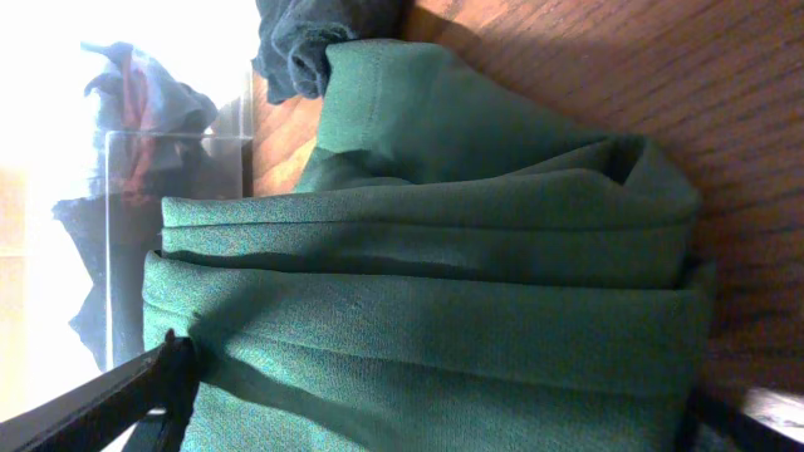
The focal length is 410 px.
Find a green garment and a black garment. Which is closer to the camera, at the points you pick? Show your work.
Green garment: pixel (450, 303), depth: about 6.6 cm
Black garment: pixel (305, 24), depth: about 14.4 cm
Depths: 6.6 < 14.4
Closer to the camera: green garment
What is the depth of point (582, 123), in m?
0.097
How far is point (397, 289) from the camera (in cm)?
6.9
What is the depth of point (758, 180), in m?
0.070
